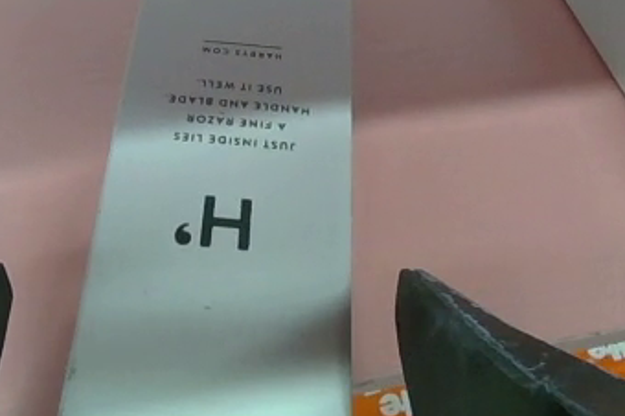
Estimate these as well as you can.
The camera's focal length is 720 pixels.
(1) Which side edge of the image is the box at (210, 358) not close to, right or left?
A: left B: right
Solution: B
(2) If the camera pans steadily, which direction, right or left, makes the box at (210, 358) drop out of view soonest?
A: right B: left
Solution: A
